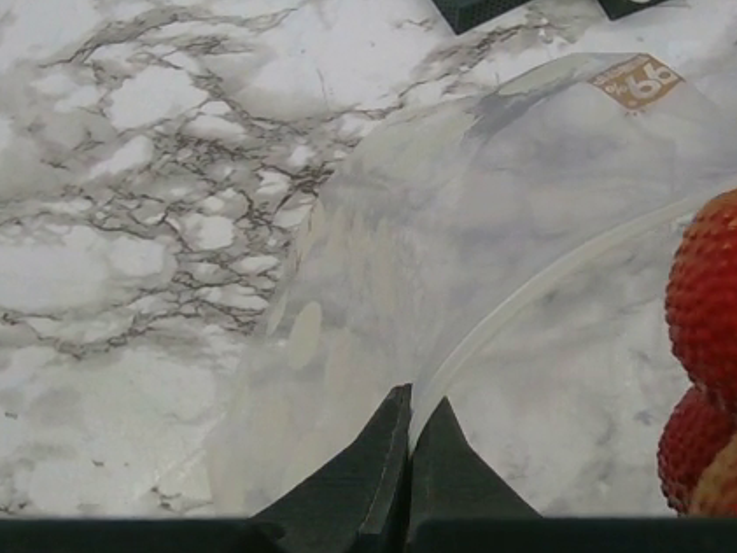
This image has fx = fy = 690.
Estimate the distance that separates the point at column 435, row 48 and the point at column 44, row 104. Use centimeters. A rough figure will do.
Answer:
Approximately 24 cm.
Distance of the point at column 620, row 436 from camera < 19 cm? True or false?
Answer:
false
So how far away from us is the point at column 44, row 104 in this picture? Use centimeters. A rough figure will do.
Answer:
Close to 44 cm.
